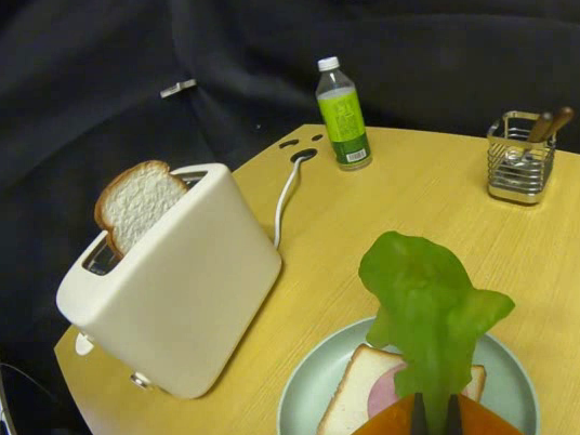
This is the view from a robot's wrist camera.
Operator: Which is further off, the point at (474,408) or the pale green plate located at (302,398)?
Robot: pale green plate located at (302,398)
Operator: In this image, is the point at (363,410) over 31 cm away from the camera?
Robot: no
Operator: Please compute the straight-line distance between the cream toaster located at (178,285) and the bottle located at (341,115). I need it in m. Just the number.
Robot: 0.38
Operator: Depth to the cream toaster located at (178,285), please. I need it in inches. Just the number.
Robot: 12
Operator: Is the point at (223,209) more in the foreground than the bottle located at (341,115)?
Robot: yes
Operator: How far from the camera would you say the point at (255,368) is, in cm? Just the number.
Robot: 32
